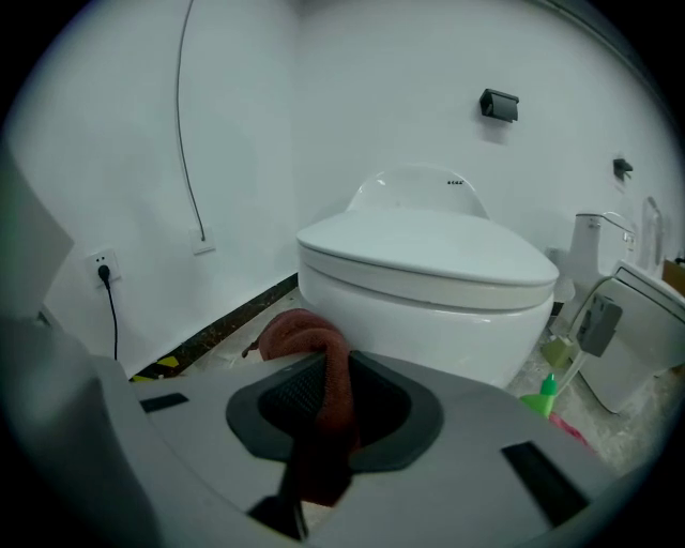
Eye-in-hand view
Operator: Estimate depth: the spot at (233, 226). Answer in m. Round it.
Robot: About 0.59 metres
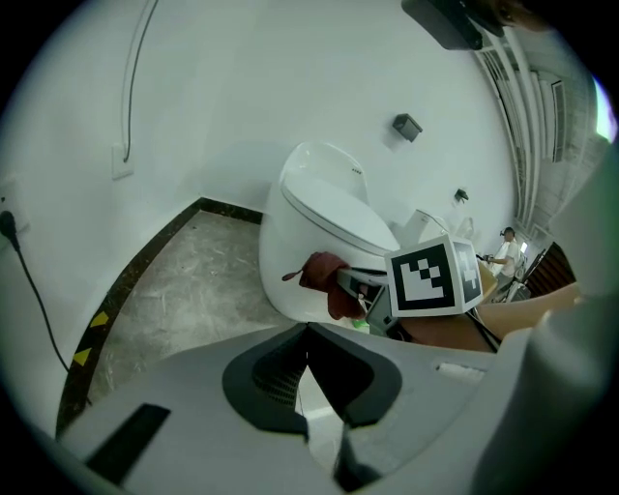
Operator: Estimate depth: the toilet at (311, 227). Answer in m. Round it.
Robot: About 0.28 metres
